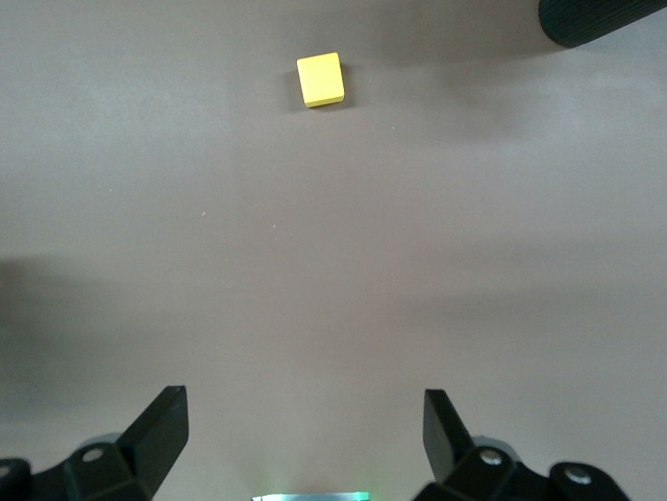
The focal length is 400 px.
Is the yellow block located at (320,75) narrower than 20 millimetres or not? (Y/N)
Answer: N
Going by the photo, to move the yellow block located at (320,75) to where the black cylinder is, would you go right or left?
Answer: Right
